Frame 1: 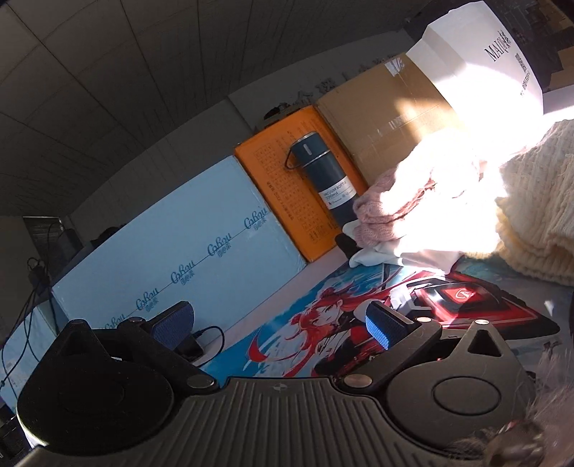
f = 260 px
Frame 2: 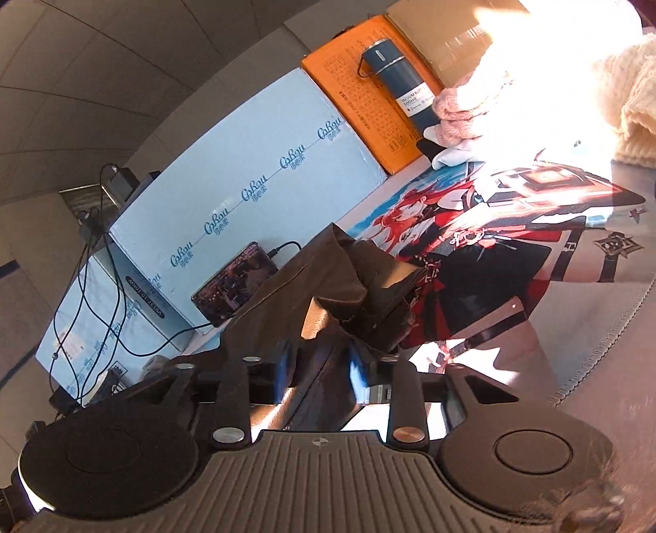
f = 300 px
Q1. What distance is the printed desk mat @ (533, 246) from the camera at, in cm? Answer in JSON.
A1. {"estimate_cm": 15.6}

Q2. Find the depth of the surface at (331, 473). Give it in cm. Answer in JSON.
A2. {"estimate_cm": 4.7}

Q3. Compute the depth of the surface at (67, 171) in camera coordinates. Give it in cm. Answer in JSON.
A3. {"estimate_cm": 240.9}

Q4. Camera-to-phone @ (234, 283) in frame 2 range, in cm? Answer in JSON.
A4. {"estimate_cm": 51.0}

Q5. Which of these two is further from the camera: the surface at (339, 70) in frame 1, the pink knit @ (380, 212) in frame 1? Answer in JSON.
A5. {"estimate": "surface at (339, 70) in frame 1"}

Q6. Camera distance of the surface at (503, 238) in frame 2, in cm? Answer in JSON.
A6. {"estimate_cm": 18.5}

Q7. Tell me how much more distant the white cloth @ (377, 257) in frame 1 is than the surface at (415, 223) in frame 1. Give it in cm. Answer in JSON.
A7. {"estimate_cm": 5.1}

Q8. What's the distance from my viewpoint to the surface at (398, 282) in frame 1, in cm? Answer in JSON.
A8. {"estimate_cm": 28.2}

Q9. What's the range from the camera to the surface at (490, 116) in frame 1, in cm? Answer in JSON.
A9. {"estimate_cm": 31.0}

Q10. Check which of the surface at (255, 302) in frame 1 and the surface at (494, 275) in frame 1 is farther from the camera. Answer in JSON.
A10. {"estimate": "surface at (255, 302) in frame 1"}

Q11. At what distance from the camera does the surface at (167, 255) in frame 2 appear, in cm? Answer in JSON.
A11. {"estimate_cm": 49.3}

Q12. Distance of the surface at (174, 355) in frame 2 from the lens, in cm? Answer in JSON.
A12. {"estimate_cm": 55.7}

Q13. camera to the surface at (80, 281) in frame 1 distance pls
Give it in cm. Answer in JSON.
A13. {"estimate_cm": 39.8}

